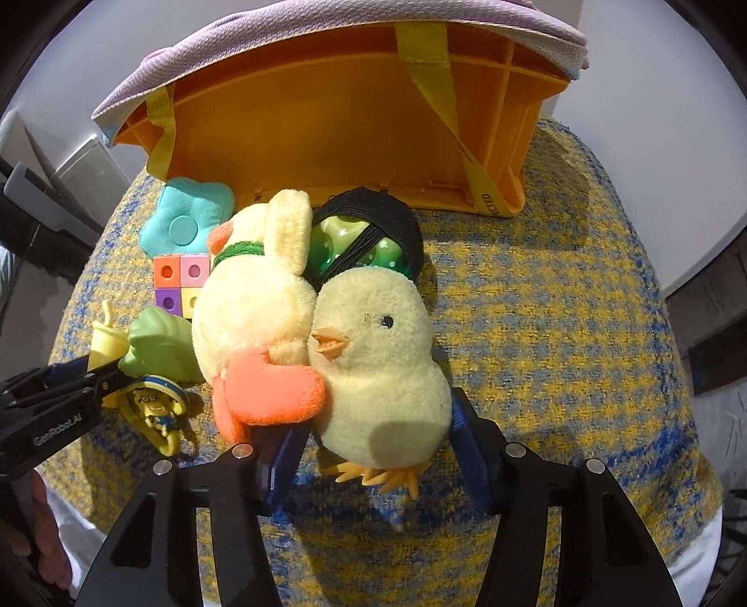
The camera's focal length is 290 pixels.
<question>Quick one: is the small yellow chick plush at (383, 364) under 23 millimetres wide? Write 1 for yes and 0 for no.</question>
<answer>0</answer>
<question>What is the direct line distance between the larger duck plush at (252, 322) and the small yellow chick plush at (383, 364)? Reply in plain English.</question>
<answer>Estimated: 50 millimetres.</answer>
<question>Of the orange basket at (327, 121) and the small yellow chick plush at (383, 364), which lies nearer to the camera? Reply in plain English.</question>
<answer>The nearer one is the small yellow chick plush.</answer>
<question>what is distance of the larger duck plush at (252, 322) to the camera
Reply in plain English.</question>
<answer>It's about 96 millimetres away.</answer>
